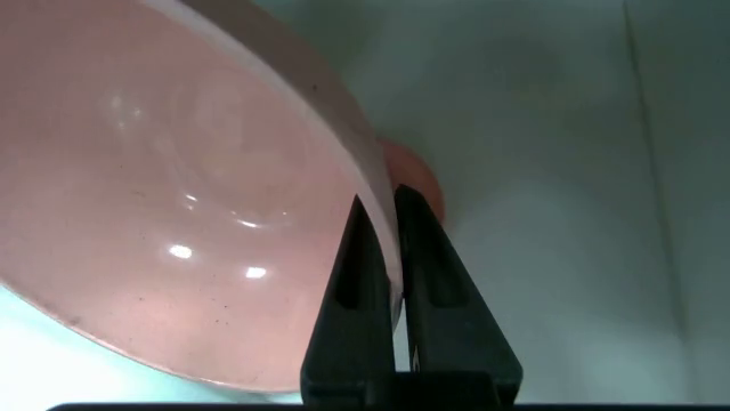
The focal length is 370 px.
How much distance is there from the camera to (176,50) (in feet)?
0.384

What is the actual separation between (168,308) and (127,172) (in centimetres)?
5.7

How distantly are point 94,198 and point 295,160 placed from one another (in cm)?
8.1

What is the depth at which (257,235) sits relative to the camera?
0.511 feet

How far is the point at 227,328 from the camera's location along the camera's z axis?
149 mm

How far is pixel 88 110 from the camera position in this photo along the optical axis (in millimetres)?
131

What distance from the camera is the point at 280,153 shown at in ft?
0.449

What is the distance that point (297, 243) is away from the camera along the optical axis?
149mm

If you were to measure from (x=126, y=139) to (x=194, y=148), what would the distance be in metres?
0.025

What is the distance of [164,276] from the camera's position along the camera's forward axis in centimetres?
15.4

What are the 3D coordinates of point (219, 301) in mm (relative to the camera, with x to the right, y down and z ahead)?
(-58, 39, 153)

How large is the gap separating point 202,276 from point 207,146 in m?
0.054

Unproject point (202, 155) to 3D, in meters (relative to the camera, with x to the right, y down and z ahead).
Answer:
(-0.062, -0.020, 0.146)

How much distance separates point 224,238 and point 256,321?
3.7 centimetres

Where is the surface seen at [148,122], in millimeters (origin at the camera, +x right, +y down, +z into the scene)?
(-79, -31, 138)

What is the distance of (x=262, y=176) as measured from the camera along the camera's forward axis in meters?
0.145

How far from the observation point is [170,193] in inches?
6.04

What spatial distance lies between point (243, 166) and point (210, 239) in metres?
0.037
